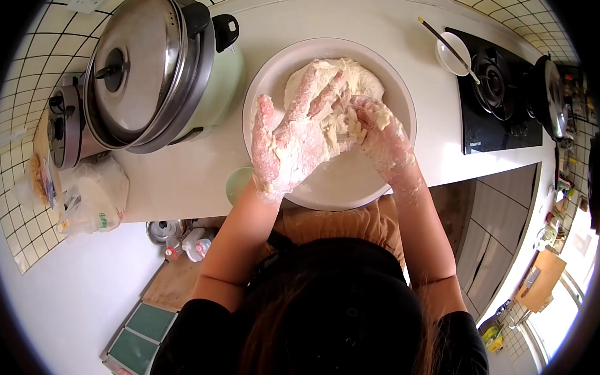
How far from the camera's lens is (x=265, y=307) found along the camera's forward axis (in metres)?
0.169

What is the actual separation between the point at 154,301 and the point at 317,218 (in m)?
1.235

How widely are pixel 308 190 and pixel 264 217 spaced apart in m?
0.190

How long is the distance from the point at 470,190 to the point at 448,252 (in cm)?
135.3

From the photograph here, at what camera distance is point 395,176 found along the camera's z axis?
0.251 m

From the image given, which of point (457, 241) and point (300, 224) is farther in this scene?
point (457, 241)

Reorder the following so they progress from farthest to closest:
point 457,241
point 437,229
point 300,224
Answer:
point 457,241 > point 300,224 > point 437,229

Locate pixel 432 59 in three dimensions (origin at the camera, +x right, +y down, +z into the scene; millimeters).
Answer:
(364, -344, 378)

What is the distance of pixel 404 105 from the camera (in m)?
0.344

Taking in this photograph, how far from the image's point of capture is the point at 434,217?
0.252 metres

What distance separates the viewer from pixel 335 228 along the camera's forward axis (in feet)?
1.192

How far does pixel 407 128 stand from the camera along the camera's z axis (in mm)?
361

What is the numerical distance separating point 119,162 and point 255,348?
2.466ft

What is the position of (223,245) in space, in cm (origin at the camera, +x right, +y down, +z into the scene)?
(-11.4, 8.7, 27.8)

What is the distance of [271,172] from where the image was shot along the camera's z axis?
221 mm

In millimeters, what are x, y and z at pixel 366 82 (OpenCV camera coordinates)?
(134, -209, 351)

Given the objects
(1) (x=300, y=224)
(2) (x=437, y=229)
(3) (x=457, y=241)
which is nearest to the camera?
(2) (x=437, y=229)

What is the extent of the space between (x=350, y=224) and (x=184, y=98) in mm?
350

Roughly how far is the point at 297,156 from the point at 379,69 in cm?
27.0

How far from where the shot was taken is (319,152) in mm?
257

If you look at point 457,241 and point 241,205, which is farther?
point 457,241

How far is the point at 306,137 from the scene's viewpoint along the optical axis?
0.238 metres
